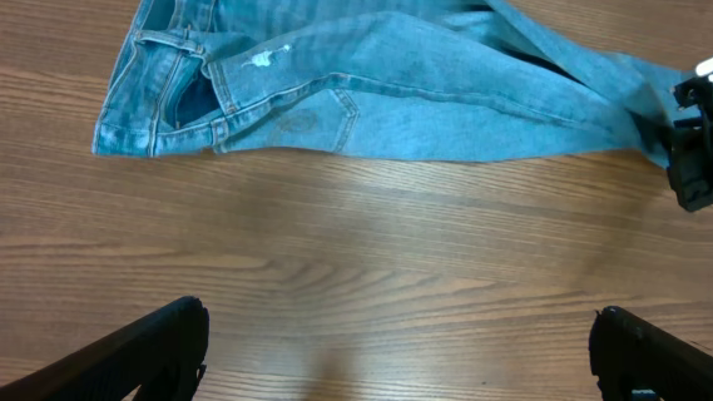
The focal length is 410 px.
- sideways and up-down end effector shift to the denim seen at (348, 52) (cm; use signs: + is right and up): (-5.4, +0.4)
